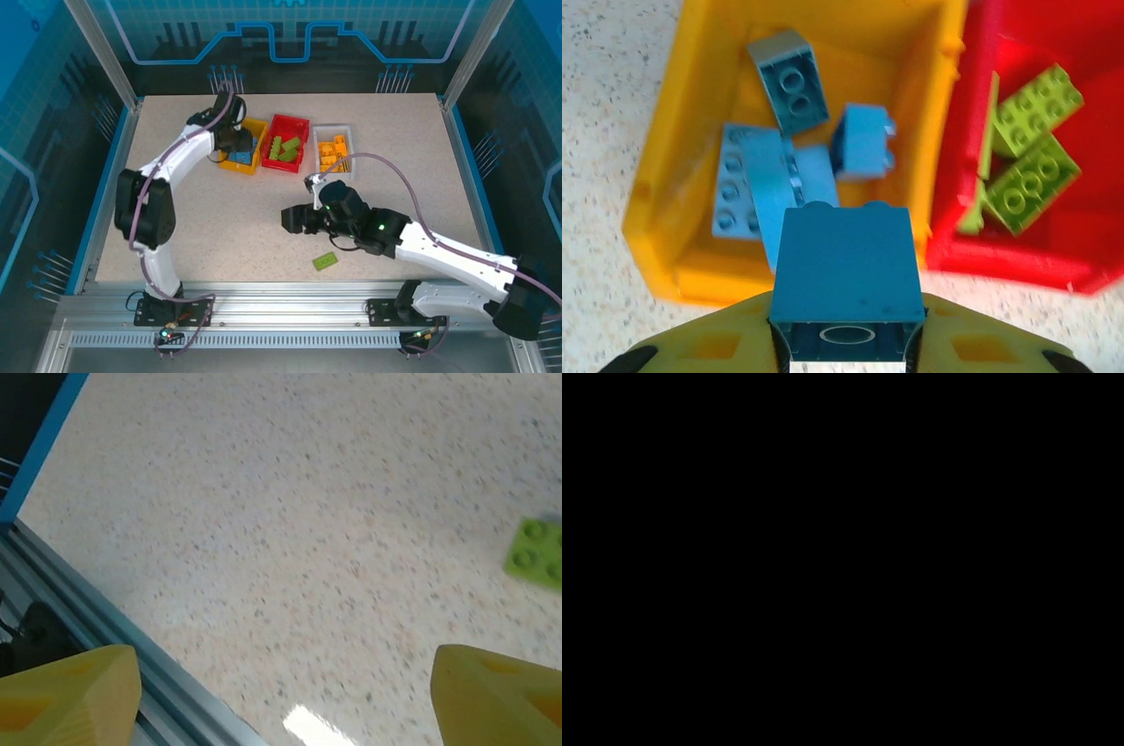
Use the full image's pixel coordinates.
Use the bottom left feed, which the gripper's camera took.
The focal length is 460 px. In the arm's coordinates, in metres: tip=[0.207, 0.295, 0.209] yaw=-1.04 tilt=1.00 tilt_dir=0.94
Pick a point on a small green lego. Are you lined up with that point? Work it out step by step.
Small green lego: at (548, 554)
Spot straight below the gripper: (479, 686)
Error right in the image: about 0.048 m
Error up in the image: about 0.061 m
Image right, in the arm's axes = (cos(yaw), sin(yaw)) = (cos(-1.04), sin(-1.04)) = (0.506, -0.862)
Image up, in the arm's axes = (-sin(yaw), cos(yaw)) = (0.862, 0.506)
Move = error right * image right + error up * image up = 0.048 * (0.506, -0.862) + 0.061 * (0.862, 0.506) = (0.077, -0.011) m
Goal = tip + move = (0.207, 0.295) + (0.077, -0.011) = (0.284, 0.284) m
Length of the move = sqrt(0.077^2 + (-0.011)^2) = 0.078 m
Lined up (within 0.02 m)? 0.078 >= 0.02, so no
